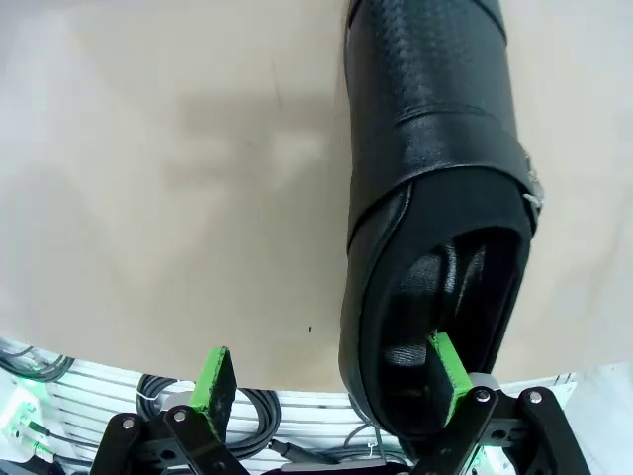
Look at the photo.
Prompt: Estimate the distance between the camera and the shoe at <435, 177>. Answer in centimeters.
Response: In this image, the depth of the shoe at <435, 177> is roughly 10.2 centimeters.

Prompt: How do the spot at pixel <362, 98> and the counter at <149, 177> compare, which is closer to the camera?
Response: The spot at pixel <362, 98> and the counter at <149, 177> differ in depth, and the closer of them is the spot at pixel <362, 98>.

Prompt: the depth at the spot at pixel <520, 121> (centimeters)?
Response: The estimated depth of the spot at pixel <520, 121> from the camera is 18.2 centimeters.

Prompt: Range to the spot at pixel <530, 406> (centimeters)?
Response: In camera coordinates, the spot at pixel <530, 406> has a depth of 8.2 centimeters.

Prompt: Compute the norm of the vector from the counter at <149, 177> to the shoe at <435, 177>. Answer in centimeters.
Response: The actual distance between the counter at <149, 177> and the shoe at <435, 177> is close to 14.6 centimeters.

